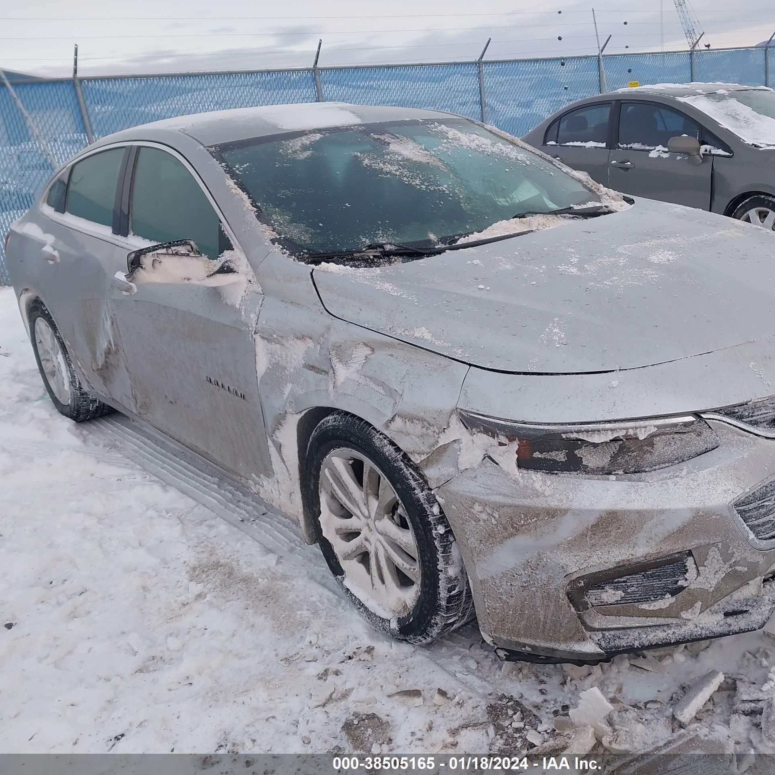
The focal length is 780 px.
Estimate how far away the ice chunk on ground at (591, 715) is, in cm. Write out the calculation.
Opposite edges: (571, 708), (611, 734)
Physical size ≈ 13.2 cm
Size in the image = √((611 - 571)² + (734 - 708)²) = 48 px
Depth = focal length · physical size / size in the image = 780 · 13.2 / 48 = 214.5 cm
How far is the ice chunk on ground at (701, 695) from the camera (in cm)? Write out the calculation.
Opposite edges: (718, 671), (677, 721)
Physical size ≈ 18.3 cm
Size in the image = √((718 - 677)² + (721 - 671)²) = 65 px
Depth = focal length · physical size / size in the image = 780 · 18.3 / 65 = 219.6 cm
